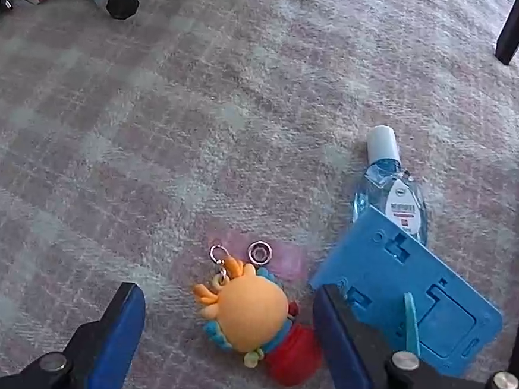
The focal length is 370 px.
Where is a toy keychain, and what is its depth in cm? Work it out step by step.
Pixel: (248, 312)
Edges: (210, 338), (287, 299)
Span in the image = √((287 - 210)² + (338 - 299)²) = 86 px
Real span ≈ 2.8 cm
Depth = focal length × real span / span in the image = 370 × 2.8 / 86 = 12.0 cm
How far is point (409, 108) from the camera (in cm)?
16.3
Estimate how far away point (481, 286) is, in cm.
13.0
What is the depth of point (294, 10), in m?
0.186
